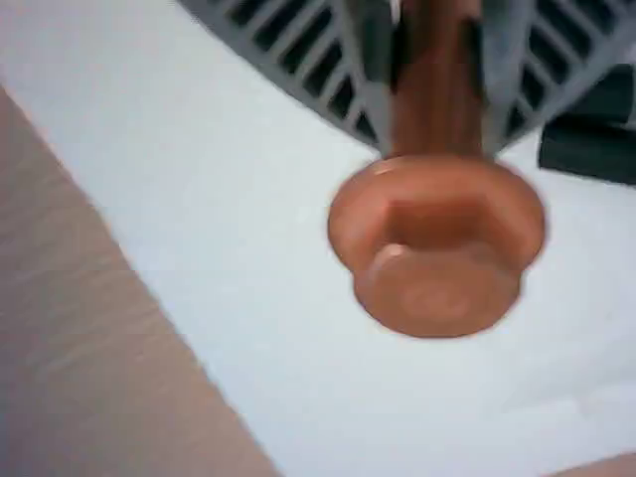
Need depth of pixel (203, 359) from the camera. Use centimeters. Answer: 27.4 centimeters
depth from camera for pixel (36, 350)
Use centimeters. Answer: 25.4 centimeters
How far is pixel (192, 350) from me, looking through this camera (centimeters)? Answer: 27.4 centimeters
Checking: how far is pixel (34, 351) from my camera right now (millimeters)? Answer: 253 millimeters
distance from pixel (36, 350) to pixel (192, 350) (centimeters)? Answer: 8.5 centimeters
